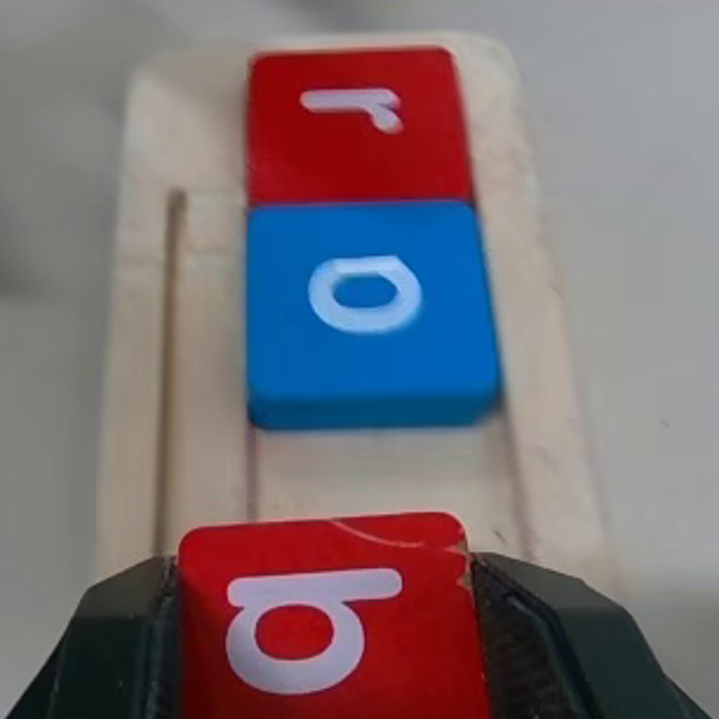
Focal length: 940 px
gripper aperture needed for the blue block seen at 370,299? 30 mm
